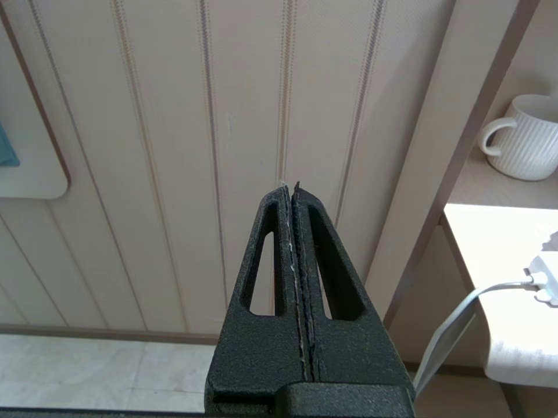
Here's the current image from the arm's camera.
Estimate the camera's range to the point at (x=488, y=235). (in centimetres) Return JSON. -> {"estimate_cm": 47.6}
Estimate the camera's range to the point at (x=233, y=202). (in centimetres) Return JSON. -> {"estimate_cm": 69.5}
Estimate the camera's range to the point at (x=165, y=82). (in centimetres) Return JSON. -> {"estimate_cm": 54.9}
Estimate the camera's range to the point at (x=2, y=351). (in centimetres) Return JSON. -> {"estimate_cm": 93.4}
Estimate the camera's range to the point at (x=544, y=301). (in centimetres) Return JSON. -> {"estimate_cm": 40.8}
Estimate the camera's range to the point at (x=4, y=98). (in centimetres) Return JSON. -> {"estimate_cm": 54.8}
